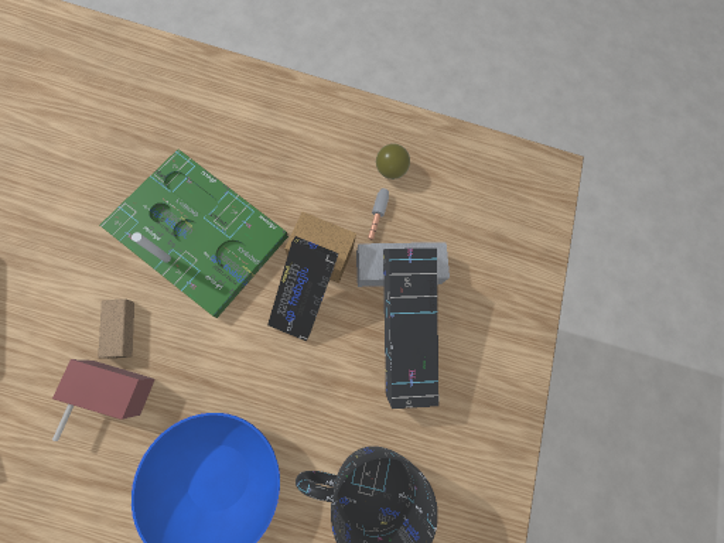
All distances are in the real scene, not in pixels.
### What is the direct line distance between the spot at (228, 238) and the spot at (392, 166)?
18.3cm

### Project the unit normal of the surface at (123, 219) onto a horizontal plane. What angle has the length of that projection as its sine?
0 degrees

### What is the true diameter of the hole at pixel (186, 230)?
2.5cm

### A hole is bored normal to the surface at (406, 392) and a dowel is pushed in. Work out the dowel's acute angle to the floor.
74 degrees

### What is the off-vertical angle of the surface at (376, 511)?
90 degrees

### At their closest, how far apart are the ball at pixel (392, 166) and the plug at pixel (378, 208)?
1.2cm

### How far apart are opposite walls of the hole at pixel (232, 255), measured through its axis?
3.2cm

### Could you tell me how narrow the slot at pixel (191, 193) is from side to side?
2.2cm

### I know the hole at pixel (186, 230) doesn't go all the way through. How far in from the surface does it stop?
0.5cm

